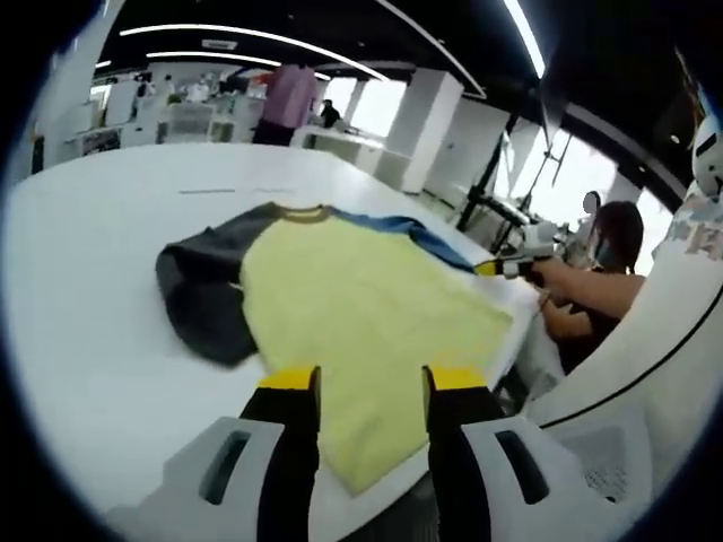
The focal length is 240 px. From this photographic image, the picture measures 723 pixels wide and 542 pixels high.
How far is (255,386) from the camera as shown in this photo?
0.547ft

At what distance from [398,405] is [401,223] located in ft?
1.412

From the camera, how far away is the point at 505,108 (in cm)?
336.7

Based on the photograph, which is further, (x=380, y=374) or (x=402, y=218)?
(x=402, y=218)

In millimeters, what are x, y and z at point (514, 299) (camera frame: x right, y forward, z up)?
(318, 461, -72)

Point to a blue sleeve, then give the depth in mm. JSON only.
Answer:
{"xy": [412, 232], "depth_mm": 525}

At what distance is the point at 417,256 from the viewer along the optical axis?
0.449 metres

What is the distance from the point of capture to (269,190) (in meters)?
0.494

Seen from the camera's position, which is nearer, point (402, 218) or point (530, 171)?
point (402, 218)

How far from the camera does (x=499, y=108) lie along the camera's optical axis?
3.444 m

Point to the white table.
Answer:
[90, 305]

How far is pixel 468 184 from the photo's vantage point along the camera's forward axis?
4264mm

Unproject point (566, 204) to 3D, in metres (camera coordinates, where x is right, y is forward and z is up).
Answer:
(3.190, 2.851, 1.017)

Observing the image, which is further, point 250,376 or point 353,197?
point 353,197

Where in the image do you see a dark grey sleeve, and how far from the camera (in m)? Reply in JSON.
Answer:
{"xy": [203, 294], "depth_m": 0.208}

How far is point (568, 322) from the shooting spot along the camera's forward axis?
1.846 ft

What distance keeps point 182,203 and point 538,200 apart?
4360 mm

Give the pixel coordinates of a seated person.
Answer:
(610, 254)

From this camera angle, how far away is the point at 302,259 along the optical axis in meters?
0.327

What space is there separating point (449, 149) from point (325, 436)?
5202 millimetres

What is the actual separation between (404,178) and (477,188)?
3.453 meters
